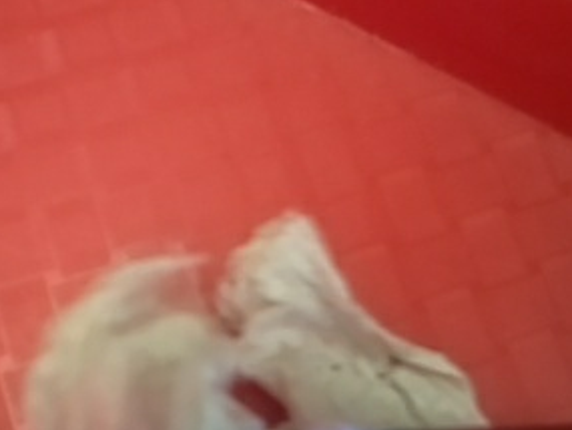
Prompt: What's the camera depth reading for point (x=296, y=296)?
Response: 8.0 cm

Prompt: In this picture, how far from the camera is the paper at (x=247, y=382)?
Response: 7.4 cm

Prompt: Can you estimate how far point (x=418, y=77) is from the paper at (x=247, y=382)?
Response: 4.8 cm

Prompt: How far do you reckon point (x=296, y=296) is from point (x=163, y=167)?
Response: 2.3 cm

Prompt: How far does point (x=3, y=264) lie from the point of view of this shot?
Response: 7.7 cm

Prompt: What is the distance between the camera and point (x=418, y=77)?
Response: 9.4 cm

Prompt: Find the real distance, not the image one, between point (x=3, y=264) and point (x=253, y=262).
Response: 3.1 cm

